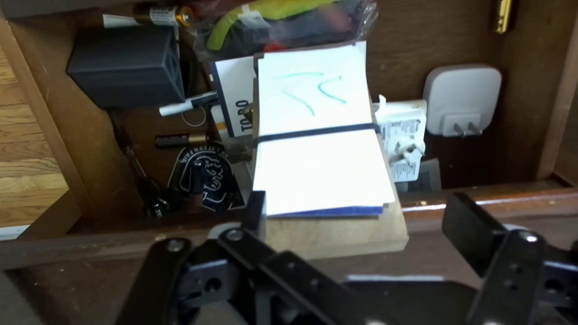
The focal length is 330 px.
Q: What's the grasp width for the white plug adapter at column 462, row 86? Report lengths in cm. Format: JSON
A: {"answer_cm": 6.0}
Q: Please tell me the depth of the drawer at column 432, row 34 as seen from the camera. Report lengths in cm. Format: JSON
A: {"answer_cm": 27.5}
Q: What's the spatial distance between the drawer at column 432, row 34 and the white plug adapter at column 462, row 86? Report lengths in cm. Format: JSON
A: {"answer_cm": 5.0}
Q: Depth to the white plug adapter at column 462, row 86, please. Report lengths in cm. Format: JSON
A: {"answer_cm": 27.5}
